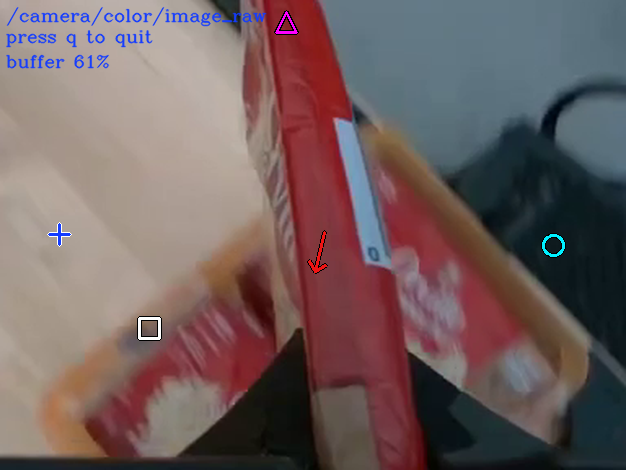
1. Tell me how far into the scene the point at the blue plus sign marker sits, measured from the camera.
34.0 cm
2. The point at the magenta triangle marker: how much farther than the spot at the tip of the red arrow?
2.1 cm
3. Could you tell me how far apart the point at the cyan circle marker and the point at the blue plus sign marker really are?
56.6 cm
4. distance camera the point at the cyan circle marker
66.6 cm
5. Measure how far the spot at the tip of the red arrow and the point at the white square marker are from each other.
23.1 cm
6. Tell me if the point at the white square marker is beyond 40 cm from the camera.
No
